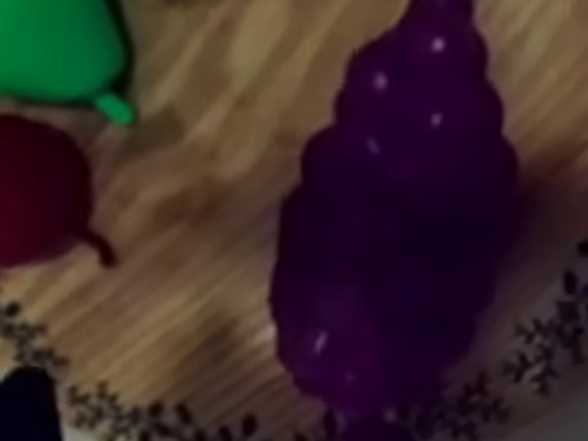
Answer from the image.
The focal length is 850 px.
Going straight from the board at (x=573, y=49) to point (x=108, y=233) covers 16.4 cm.
The straight-line distance between point (x=240, y=363) and point (x=80, y=91) is 10.4 cm.
Between point (x=240, y=363) and the board at (x=573, y=49), the object deeper in the scene is point (x=240, y=363).
The distance between the lens and point (x=567, y=413) is 26.4 cm.
The camera is separated from point (x=80, y=91) by 25.6 cm.
Measured in 3D, the distance from point (x=277, y=172) to point (x=279, y=396) is 7.5 cm.
In the depth comparison of point (x=108, y=233) and point (x=538, y=165), the closer one is point (x=538, y=165).
